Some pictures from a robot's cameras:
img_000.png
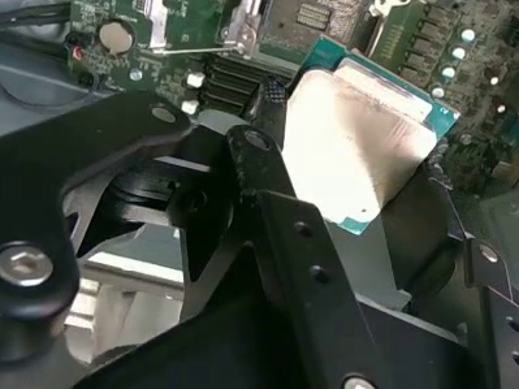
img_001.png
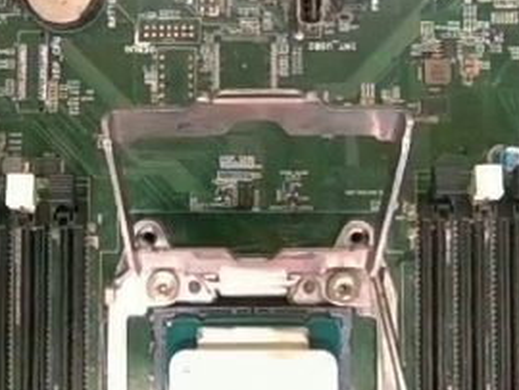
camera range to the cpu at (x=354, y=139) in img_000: 13.7 centimeters
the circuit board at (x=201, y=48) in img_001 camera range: 20.3 centimeters
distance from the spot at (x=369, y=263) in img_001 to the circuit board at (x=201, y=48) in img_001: 7.2 centimeters
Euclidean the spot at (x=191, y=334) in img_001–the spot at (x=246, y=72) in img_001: 7.0 centimeters
